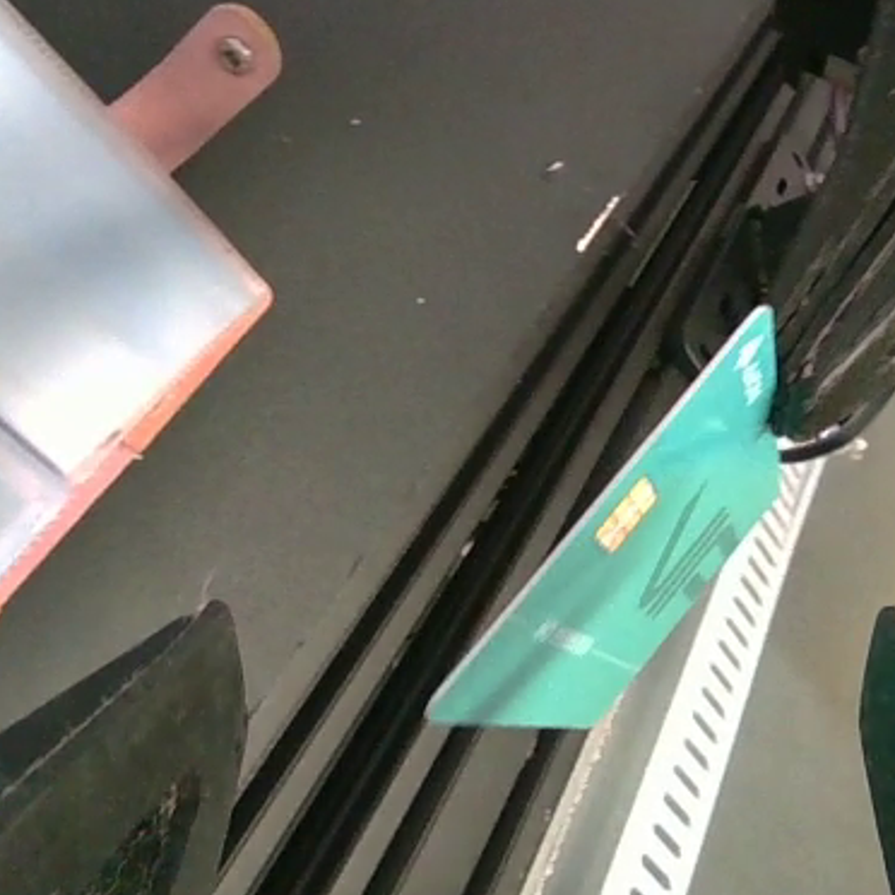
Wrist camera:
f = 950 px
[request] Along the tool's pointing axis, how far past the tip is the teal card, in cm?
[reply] approx. 2.3 cm
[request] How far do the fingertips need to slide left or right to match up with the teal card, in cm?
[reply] 1.0 cm to the right
